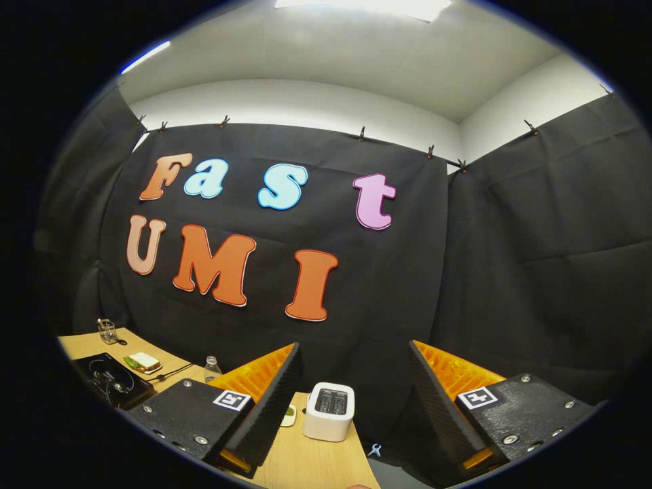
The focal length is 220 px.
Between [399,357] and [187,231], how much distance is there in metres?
1.005

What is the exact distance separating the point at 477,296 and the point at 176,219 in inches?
48.47

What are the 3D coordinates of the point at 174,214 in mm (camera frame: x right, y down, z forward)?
(-628, -159, 764)

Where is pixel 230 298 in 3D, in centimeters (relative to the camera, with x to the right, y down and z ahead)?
(-35.5, 21.3, 74.7)

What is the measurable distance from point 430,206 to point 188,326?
3.793 feet

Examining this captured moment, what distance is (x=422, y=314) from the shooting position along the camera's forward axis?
30.35 inches

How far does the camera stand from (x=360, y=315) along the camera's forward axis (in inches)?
30.17

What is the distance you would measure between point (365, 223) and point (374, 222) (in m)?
0.035

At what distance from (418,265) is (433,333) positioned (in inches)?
13.32

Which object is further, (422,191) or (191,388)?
(422,191)

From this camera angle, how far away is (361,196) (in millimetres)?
844

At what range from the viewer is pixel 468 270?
76.0 centimetres

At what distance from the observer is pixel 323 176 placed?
85.4 cm

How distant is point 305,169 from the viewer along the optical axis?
84.7 centimetres

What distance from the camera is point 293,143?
875 millimetres

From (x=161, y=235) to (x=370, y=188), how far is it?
2.904 feet

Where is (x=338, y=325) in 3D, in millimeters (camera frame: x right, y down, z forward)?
(42, 330, 759)

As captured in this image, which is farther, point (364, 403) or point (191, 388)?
point (364, 403)

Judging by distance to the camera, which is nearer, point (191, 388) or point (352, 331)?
point (191, 388)

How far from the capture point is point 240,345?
2.386 ft

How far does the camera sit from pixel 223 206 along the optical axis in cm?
79.8
